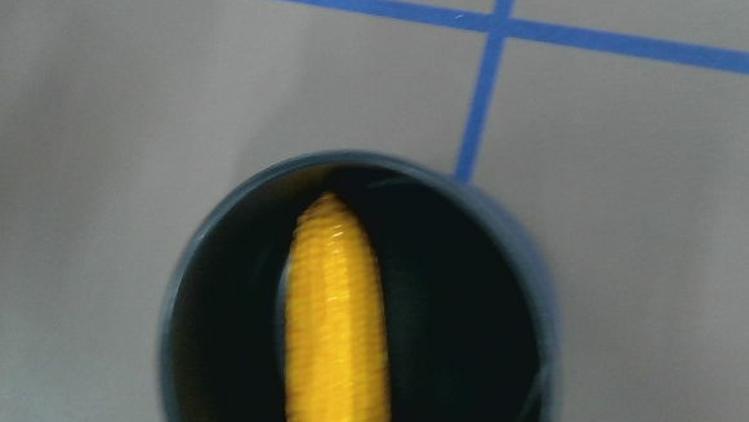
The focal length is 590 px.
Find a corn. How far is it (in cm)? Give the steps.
Location: (337, 334)
Edges: (286, 324), (382, 320)
Size in pixels = sqrt((382 - 286)**2 + (324 - 320)**2) = 96 px
Physical size ~ 5.0 cm
Distance = focal length * physical size / size in pixels = 590 * 5.0 / 96 = 30.7 cm
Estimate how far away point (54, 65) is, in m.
0.409
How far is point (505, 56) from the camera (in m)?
0.315
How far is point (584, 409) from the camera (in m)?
0.292
